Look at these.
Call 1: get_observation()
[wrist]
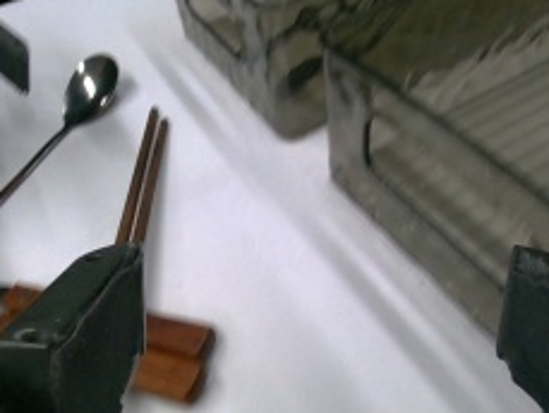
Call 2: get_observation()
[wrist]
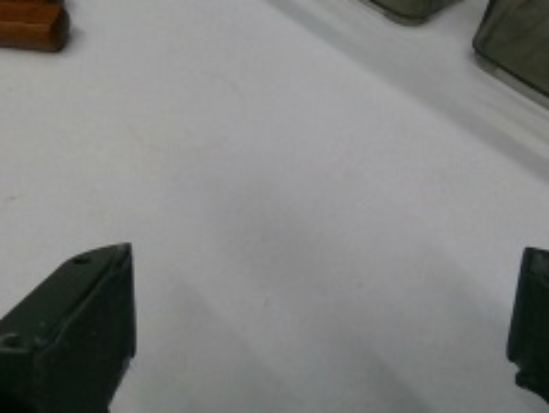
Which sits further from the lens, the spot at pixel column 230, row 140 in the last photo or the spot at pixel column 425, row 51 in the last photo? The spot at pixel column 425, row 51 in the last photo.
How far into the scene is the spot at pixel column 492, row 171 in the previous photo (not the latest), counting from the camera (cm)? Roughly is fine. 15 cm.
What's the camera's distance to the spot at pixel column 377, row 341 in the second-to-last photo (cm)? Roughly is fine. 20 cm.
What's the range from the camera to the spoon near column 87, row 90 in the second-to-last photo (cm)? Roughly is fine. 31 cm.
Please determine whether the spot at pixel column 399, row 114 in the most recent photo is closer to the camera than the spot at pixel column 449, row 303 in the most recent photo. Nope.
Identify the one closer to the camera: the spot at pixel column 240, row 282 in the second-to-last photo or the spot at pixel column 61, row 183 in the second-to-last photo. The spot at pixel column 240, row 282 in the second-to-last photo.
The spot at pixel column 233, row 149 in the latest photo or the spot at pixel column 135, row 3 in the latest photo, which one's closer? The spot at pixel column 233, row 149 in the latest photo.
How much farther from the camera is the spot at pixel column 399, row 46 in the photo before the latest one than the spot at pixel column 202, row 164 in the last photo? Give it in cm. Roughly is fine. 8 cm.
